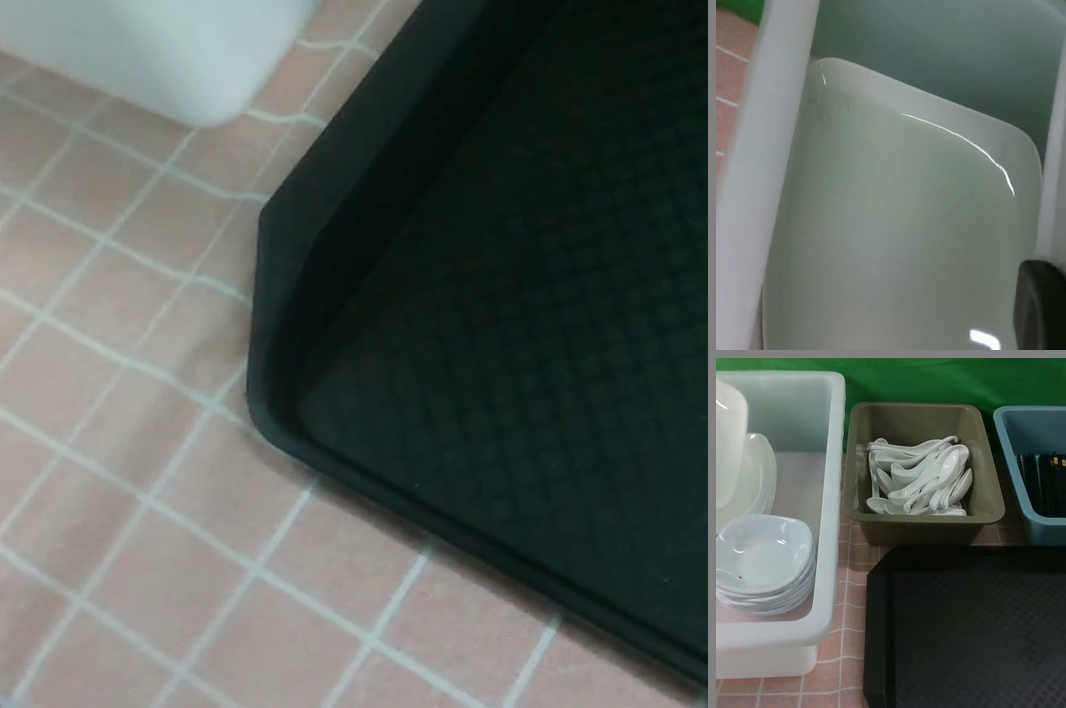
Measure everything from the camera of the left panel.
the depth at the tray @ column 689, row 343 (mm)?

roughly 375 mm

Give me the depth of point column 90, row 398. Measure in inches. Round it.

roughly 17 in

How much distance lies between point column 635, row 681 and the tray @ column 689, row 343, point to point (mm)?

roughly 116 mm

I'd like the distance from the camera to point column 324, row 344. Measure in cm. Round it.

roughly 41 cm

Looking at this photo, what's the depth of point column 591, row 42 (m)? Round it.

roughly 0.45 m

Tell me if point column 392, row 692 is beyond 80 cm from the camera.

no

